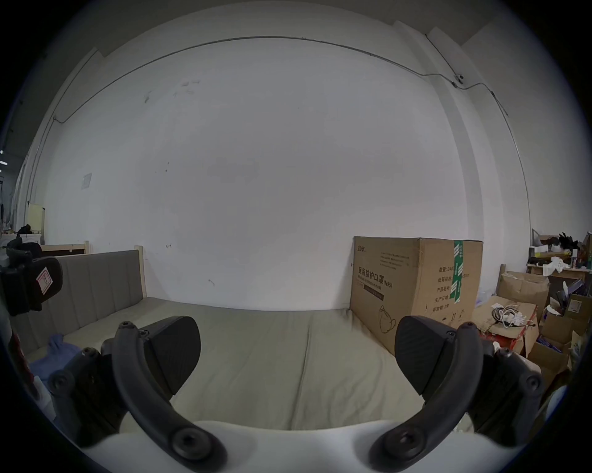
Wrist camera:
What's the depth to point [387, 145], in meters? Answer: 1.14 meters.
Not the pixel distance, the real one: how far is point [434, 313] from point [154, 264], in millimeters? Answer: 1686 millimeters.
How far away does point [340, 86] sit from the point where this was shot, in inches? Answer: 43 inches.
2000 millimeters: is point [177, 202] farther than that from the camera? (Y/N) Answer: N.
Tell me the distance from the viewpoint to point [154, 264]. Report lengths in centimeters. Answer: 100 centimeters.
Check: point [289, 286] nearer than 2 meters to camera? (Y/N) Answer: Y.
